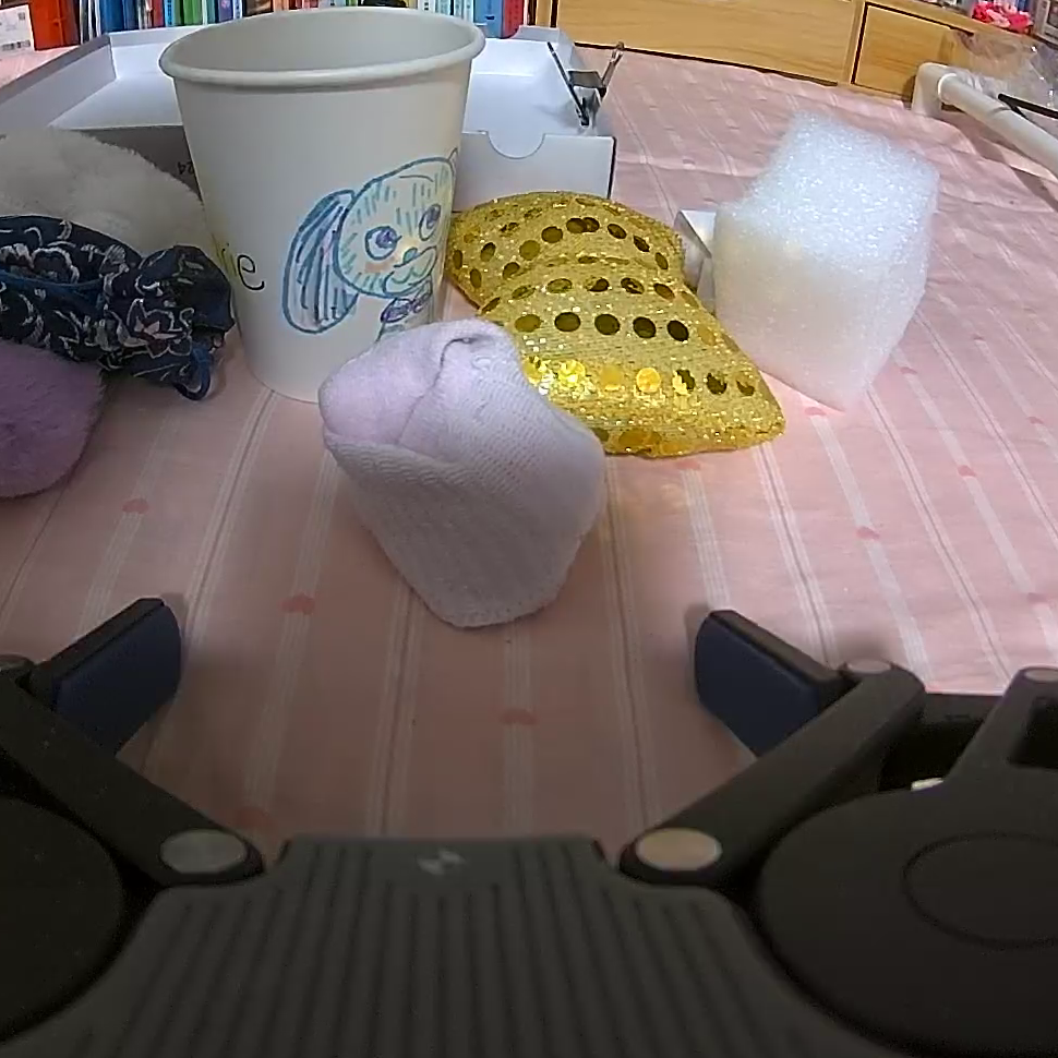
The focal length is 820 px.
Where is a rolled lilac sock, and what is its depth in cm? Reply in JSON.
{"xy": [464, 470], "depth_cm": 13.7}
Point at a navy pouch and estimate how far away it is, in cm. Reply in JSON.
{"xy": [59, 284], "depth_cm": 17.0}
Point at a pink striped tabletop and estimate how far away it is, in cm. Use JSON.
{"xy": [942, 514], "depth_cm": 18.3}
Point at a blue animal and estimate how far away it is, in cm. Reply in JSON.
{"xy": [336, 205], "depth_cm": 17.2}
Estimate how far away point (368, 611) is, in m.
0.16
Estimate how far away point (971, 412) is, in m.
0.22
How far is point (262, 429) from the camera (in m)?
0.20
